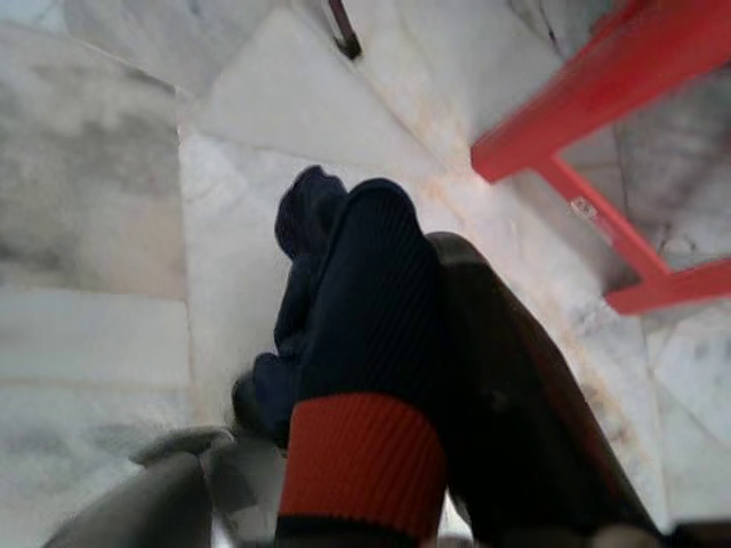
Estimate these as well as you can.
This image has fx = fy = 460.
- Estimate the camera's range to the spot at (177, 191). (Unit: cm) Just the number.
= 62.4
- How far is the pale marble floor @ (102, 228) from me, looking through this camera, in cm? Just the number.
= 60.8
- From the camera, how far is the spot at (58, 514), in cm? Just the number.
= 57.9
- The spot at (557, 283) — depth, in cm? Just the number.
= 68.5
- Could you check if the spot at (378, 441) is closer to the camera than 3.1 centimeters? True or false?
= false
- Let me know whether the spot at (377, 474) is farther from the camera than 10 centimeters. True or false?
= false
